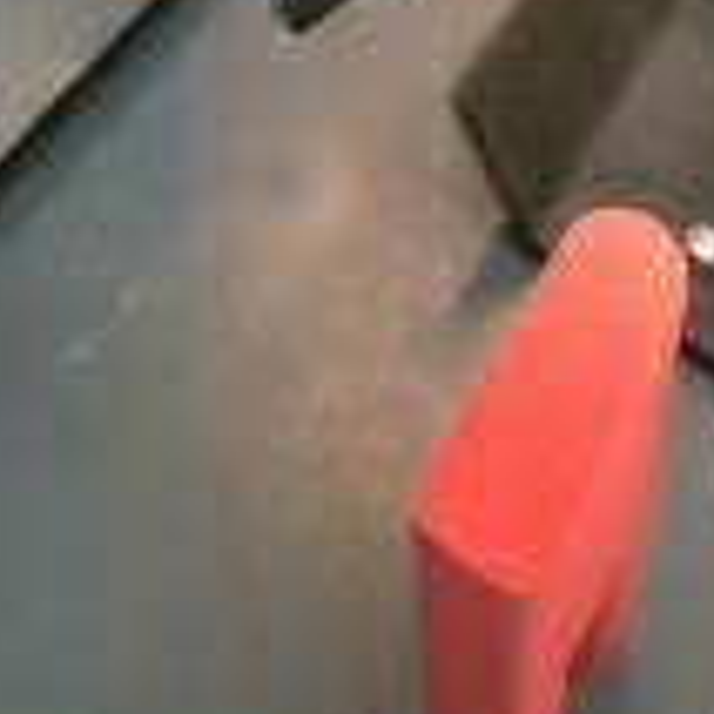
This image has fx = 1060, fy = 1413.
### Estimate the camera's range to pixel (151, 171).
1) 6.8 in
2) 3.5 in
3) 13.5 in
3) 13.5 in

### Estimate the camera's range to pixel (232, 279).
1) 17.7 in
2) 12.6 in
2) 12.6 in

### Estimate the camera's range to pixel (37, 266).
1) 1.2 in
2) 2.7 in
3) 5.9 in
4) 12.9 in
4) 12.9 in

